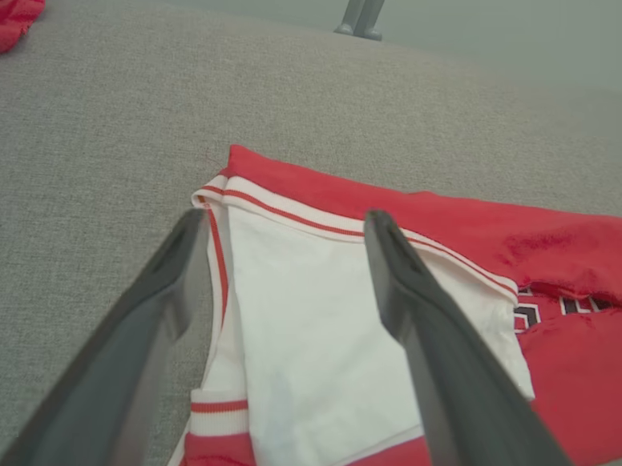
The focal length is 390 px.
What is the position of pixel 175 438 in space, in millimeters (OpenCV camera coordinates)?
(-55, 84, 160)

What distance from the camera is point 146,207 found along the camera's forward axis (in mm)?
206

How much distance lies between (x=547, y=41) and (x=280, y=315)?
3.029 feet

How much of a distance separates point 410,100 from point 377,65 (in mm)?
61

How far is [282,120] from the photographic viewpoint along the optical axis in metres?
0.28

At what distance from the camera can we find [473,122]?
347 millimetres

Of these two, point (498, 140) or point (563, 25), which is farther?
point (563, 25)

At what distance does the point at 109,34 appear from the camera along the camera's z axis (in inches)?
11.37

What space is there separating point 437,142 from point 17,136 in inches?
11.44

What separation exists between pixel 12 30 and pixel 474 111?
376 mm

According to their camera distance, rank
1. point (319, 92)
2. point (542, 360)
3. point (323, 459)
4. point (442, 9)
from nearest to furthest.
point (323, 459), point (542, 360), point (319, 92), point (442, 9)

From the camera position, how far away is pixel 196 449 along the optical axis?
149 millimetres

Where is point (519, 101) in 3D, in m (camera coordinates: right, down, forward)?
(0.210, -0.134, 0.403)

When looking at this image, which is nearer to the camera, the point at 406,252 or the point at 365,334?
the point at 406,252

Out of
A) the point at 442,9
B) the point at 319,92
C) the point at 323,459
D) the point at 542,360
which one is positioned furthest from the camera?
the point at 442,9

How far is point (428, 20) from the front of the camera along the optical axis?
2.471 ft

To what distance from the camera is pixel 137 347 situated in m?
0.07

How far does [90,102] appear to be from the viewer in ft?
0.78

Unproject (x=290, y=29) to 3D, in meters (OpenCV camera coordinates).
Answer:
(-0.020, -0.203, 0.374)

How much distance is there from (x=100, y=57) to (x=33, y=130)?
89mm

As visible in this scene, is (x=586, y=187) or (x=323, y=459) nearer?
(x=323, y=459)

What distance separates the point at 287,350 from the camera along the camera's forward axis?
0.18 m

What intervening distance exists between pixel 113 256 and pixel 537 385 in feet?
0.72
